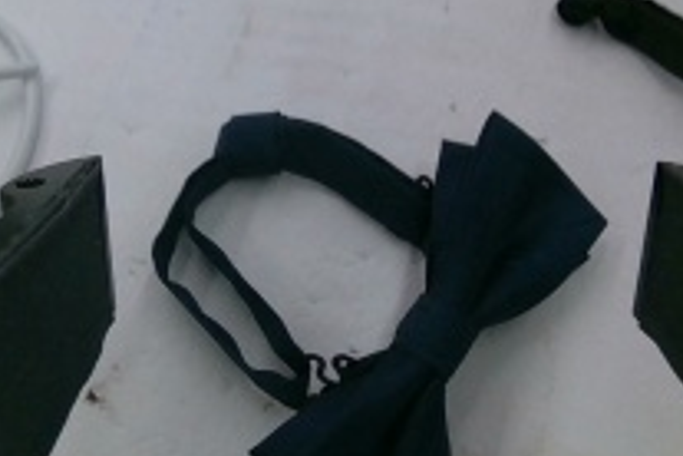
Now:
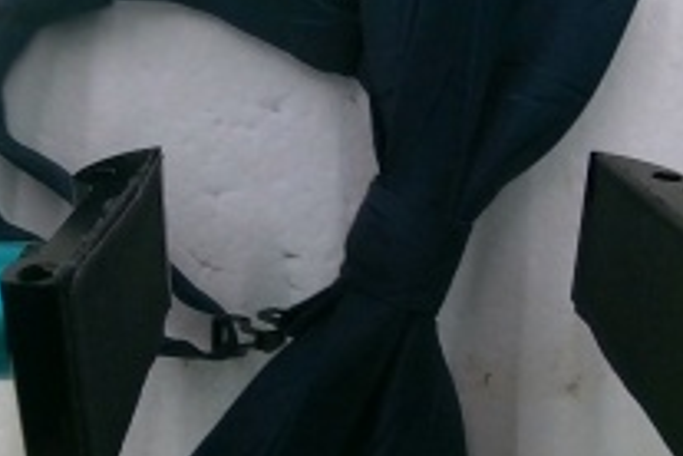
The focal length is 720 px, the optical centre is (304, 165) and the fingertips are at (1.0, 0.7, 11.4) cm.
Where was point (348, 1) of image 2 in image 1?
[425, 194]
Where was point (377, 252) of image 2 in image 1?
[417, 327]
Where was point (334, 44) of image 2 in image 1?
[412, 220]
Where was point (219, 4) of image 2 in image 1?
[345, 186]
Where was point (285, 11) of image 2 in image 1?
[385, 195]
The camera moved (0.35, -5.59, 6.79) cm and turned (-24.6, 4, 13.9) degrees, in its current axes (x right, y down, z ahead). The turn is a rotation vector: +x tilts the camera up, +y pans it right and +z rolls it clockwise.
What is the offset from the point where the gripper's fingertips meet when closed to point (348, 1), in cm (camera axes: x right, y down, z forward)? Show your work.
In image 1: (425, 194)
Lens distortion: small
Corrected for the turn = (425, 194) rotated by (24.6, -4, -13.9) degrees = (346, -153)
Disparity in y = -153 - 1 = -154 px
Pixels from centre = -153 - 165 = -318 px
Depth = (focal length * move down - pixels from centre * move ahead) / disparity = (720 * (-5.59) - (-318) * 6.79) / (-154) = (-4024.8 - (-2159.22)) / (-154) = -1865.58 / (-154) = 12.1 cm
Right of the camera = (x - centre x) * depth / focal length = (348 - 304) * 12.1 / 720 = 0.7 cm
Down from the camera = (y - centre y) * depth / focal length = (1 - 165) * 12.1 / 720 = -2.8 cm
From the fingertips = (right, down, depth) - fingertips = (0.7, -2.8, 12.1) - (1.0, 0.7, 11.4) = (-0.3, -3.5, 0.7) cm
Between the fingers? no
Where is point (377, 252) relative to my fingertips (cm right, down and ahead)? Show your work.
In image 1: (417, 327)
Lens distortion: small
Corrected for the turn = (417, 327) rotated by (24.6, -4, -13.9) degrees = (364, -10)
Disparity in y = -10 - 252 = -262 px
Pixels from centre = -10 - 165 = -175 px
Depth = (focal length * move down - pixels from centre * move ahead) / disparity = (720 * (-5.59) - (-175) * 6.79) / (-262) = (-4024.8 - (-1188.25)) / (-262) = -2836.55 / (-262) = 10.8 cm
Right of the camera = (x - centre x) * depth / focal length = (377 - 304) * 10.8 / 720 = 1.1 cm
Down from the camera = (y - centre y) * depth / focal length = (252 - 165) * 10.8 / 720 = 1.3 cm
From the fingertips = (right, down, depth) - fingertips = (1.1, 1.3, 10.8) - (1.0, 0.7, 11.4) = (0.1, 0.6, -0.6) cm
Between the fingers? yes
